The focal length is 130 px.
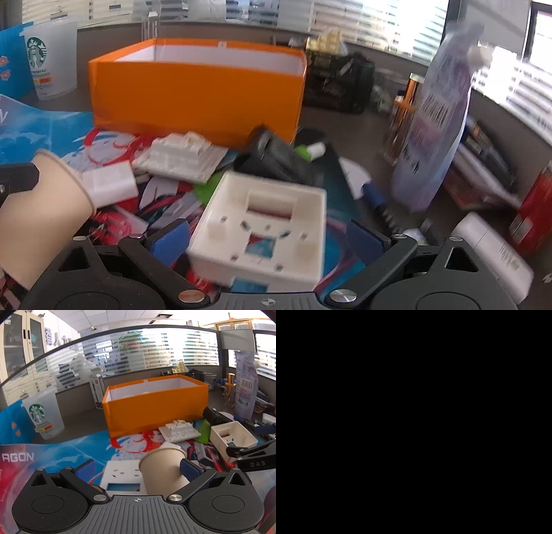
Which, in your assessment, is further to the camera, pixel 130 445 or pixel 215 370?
pixel 215 370

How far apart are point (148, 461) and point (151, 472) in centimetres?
1.6

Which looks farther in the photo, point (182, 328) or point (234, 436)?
point (182, 328)

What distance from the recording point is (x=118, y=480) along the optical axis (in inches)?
8.29

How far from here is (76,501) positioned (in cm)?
5.3

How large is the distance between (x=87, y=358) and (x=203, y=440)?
54.5cm

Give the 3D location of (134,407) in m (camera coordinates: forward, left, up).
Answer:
(0.300, 0.009, 0.051)

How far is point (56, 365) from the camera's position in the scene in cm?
45.7

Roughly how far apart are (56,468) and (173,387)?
1.579ft

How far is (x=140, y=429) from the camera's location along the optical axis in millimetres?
331

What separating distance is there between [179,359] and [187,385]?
0.212 metres

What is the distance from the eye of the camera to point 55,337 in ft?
5.745

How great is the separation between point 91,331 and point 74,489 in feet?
17.292

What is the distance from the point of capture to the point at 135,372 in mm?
539

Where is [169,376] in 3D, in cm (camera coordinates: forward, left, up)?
(45.8, -11.7, 20.2)

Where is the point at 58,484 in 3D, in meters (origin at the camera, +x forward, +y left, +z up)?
(0.078, 0.061, -0.043)

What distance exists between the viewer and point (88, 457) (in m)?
0.285

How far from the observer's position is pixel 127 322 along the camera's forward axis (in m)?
3.585

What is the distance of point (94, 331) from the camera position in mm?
3549

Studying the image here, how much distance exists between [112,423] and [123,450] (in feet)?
0.237

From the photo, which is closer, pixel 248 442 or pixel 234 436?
pixel 248 442

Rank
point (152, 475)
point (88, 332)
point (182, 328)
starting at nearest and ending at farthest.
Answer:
point (152, 475) < point (182, 328) < point (88, 332)

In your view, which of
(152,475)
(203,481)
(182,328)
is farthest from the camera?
(182,328)
